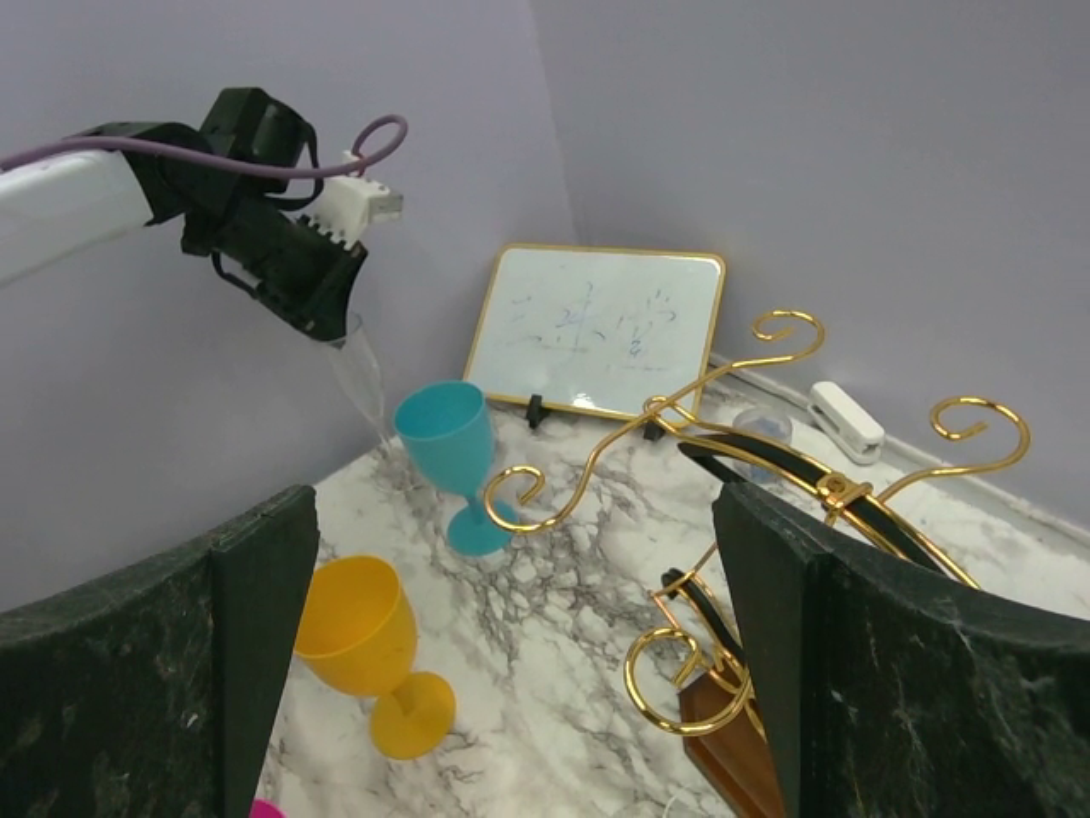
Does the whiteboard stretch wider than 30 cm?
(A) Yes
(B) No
(B)
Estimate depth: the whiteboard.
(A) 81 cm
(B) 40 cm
(A)
